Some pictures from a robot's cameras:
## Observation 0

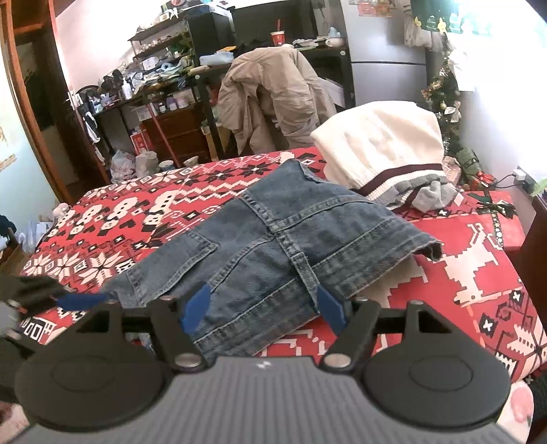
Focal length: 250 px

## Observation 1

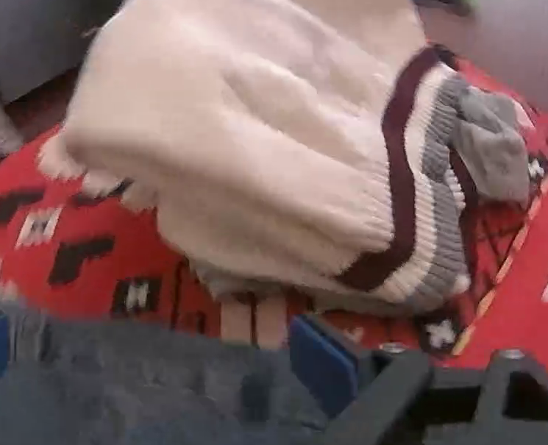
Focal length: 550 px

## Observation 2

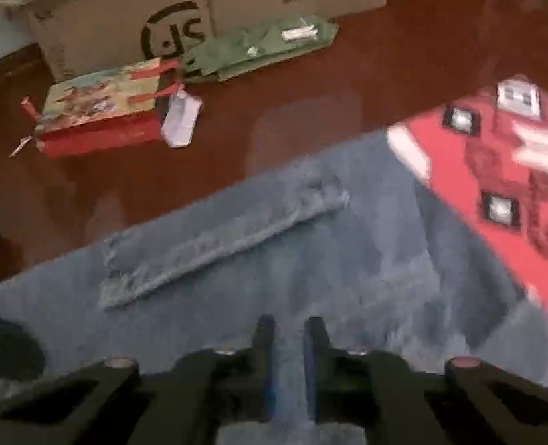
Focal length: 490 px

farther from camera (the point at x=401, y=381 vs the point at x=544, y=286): The point at x=544, y=286.
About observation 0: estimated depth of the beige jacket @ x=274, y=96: 100.4 cm.
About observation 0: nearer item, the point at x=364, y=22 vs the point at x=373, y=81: The point at x=364, y=22.
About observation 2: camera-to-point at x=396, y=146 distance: 27.3 cm.
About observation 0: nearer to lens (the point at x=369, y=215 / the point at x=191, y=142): The point at x=369, y=215.
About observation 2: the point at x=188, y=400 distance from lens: 7.3 cm.
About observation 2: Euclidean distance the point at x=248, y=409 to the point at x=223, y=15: 121.5 cm.
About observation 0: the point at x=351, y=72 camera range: 127.1 cm.
